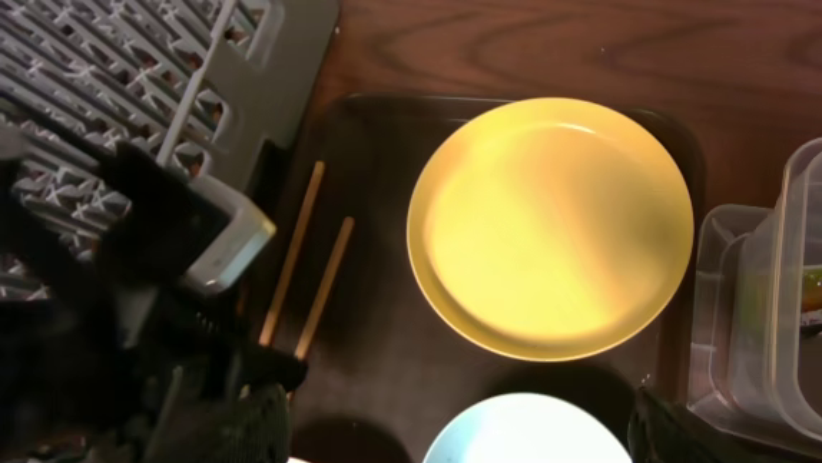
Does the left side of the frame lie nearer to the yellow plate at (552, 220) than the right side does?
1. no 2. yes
1.
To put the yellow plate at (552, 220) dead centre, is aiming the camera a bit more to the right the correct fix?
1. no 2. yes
2.
